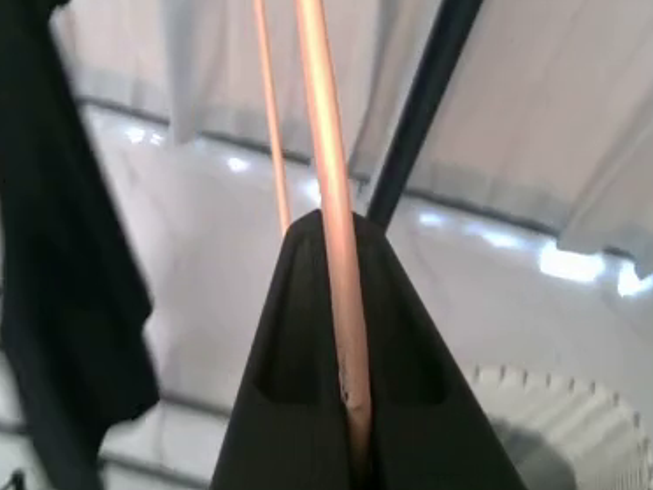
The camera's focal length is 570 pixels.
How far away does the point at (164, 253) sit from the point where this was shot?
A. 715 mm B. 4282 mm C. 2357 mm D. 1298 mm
D.
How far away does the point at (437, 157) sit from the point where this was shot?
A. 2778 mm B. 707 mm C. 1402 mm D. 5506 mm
C.
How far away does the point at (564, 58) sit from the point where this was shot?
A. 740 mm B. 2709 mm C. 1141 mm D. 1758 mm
C.
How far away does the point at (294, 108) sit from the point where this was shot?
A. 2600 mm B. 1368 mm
B.
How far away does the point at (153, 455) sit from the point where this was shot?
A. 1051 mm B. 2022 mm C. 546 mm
A.
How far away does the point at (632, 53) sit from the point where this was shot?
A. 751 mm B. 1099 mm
B.
